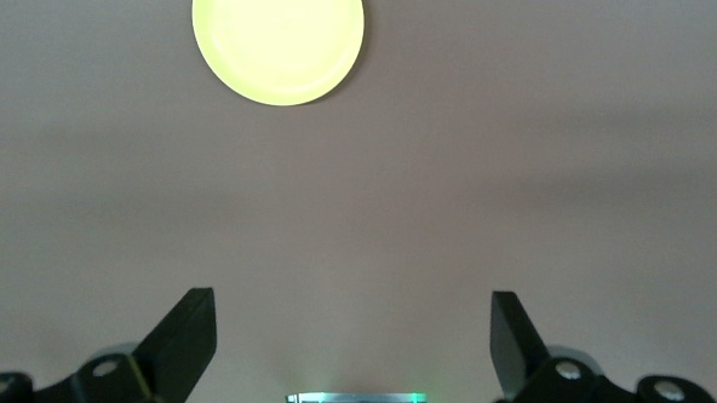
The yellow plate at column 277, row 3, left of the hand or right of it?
Left
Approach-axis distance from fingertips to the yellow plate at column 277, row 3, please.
369 millimeters
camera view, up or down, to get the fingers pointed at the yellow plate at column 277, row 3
Up
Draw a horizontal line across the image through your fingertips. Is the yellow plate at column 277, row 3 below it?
No
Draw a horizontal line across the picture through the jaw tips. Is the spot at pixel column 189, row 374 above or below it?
Below
